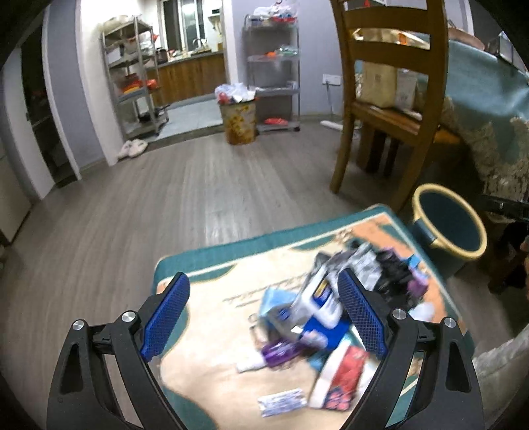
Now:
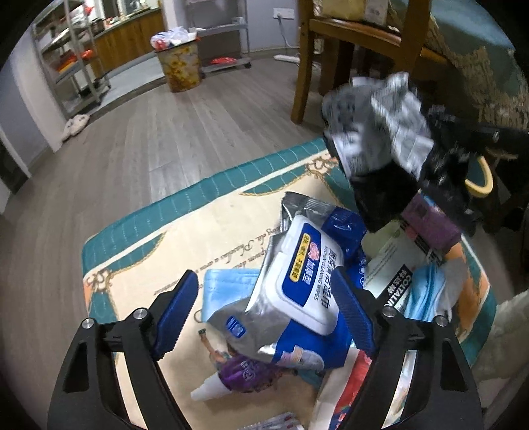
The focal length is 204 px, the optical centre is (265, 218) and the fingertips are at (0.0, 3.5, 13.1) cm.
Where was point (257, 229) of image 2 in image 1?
[297, 272]
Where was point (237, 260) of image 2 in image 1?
[282, 288]
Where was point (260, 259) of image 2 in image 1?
[297, 289]
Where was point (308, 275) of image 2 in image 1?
[325, 296]
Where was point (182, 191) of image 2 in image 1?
[249, 239]
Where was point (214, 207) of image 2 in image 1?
[272, 254]
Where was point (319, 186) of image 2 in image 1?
[340, 250]
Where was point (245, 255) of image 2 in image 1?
[287, 286]
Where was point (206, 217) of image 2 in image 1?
[266, 259]
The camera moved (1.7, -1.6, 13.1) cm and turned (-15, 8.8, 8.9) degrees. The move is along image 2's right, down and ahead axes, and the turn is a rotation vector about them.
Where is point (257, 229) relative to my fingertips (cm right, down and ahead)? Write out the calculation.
Same point in image 1: (297, 272)
Lens distortion: too large to triangulate
Depth by eye ≈ 21.5 cm
Right of the camera = (x - centre x) × depth / focal length = (257 - 265) × 21.5 / 204 = -0.8 cm
Down from the camera = (y - centre y) × depth / focal length = (229 - 218) × 21.5 / 204 = 1.2 cm
Offset = (right, down, depth) - fingertips = (-0.8, 1.2, 21.5) - (0.0, 3.5, 13.1) = (-0.8, -2.3, 8.4) cm
Between the fingers? no
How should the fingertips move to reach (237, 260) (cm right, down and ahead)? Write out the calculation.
Same point in image 1: (282, 288)
Lens distortion: too large to triangulate
Depth by eye ≈ 19.8 cm
Right of the camera = (x - centre x) × depth / focal length = (237 - 265) × 19.8 / 204 = -2.7 cm
Down from the camera = (y - centre y) × depth / focal length = (260 - 218) × 19.8 / 204 = 4.1 cm
Offset = (right, down, depth) - fingertips = (-2.7, 4.1, 19.8) - (0.0, 3.5, 13.1) = (-2.7, 0.6, 6.7) cm
Between the fingers? no
